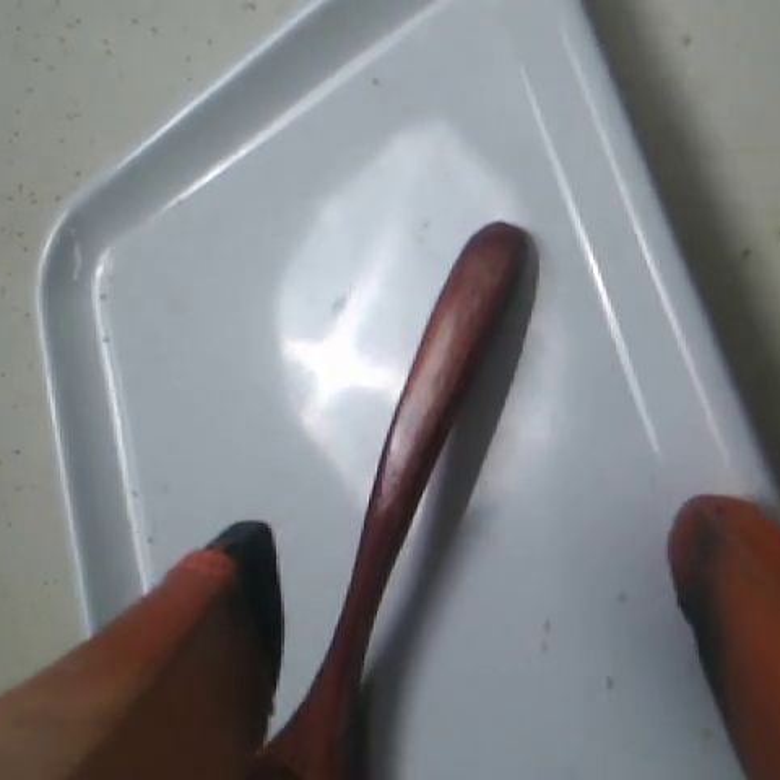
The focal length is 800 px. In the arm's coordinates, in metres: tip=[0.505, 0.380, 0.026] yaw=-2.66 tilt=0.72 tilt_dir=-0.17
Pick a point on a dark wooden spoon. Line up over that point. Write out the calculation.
Dark wooden spoon: pixel (311, 748)
Spot straight below the gripper: (601, 544)
Error right in the picture ≈ -0.061 m
Error up in the picture ≈ -0.048 m
Picture right, in the arm's axes = (cos(yaw), sin(yaw)) = (cos(-2.66), sin(-2.66)) = (-0.886, -0.463)
Picture up, in the arm's axes = (-sin(yaw), cos(yaw)) = (0.463, -0.886)
Move = error right · picture right + error up · picture up = -0.061 · (-0.886, -0.463) + (-0.048) · (0.463, -0.886) = (0.032, 0.071) m
Target = tip + move = (0.505, 0.380) + (0.032, 0.071) = (0.537, 0.451) m
Distance to move = √(0.032² + 0.071²) = 0.078 m
Lined up before moving (within 0.02 m)? 0.078 ≥ 0.02, so no
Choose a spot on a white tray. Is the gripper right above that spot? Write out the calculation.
White tray: pixel (242, 280)
Spot straight below the gripper: (601, 544)
Error right in the picture ≈ -0.106 m
Error up in the picture ≈ 0.059 m
Picture right, in the arm's axes = (cos(yaw), sin(yaw)) = (cos(-2.66), sin(-2.66)) = (-0.886, -0.463)
Picture up, in the arm's axes = (-sin(yaw), cos(yaw)) = (0.463, -0.886)
Move = error right · picture right + error up · picture up = -0.106 · (-0.886, -0.463) + 0.059 · (0.463, -0.886) = (0.121, -0.003) m
Target = tip + move = (0.505, 0.380) + (0.121, -0.003) = (0.626, 0.377) m
Distance to move = √(0.121² + (-0.003)²) = 0.121 m
Lined up (within 0.02 m)? 0.121 ≥ 0.02, so no
